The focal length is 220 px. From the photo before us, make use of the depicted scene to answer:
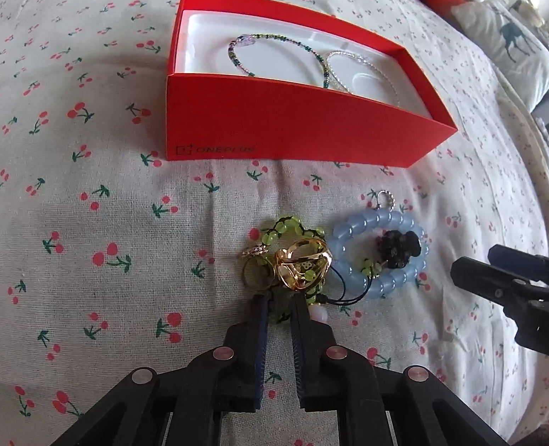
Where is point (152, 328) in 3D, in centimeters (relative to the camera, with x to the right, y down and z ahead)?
(-5.2, 4.5, 9.7)

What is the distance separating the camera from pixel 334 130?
0.423ft

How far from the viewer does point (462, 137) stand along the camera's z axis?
0.24 metres

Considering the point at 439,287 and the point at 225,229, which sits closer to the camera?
the point at 225,229

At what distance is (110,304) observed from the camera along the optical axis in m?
0.09

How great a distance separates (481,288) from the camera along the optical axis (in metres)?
0.11

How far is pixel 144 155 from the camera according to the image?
120 mm

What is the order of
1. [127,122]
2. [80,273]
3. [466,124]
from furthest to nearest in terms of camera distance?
[466,124] > [127,122] > [80,273]

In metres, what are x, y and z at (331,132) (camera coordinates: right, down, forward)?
(0.030, -0.048, 0.131)

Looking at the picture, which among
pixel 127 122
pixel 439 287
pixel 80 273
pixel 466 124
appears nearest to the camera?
pixel 80 273

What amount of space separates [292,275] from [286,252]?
1.1 centimetres

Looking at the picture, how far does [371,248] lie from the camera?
0.15 metres

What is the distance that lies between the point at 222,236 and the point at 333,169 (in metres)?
0.08

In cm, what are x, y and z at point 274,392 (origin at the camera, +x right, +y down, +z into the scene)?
(0.0, 7.6, 10.0)

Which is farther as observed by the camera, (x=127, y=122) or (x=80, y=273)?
(x=127, y=122)

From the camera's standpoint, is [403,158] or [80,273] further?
[403,158]

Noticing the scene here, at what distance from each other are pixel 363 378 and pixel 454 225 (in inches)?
6.85

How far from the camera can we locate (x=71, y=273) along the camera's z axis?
91 mm

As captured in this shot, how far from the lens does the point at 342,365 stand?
6.7cm

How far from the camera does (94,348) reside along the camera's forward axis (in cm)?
8.4

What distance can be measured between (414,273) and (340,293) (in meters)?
0.06

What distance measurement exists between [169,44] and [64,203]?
136 mm

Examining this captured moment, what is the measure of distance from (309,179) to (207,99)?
78mm
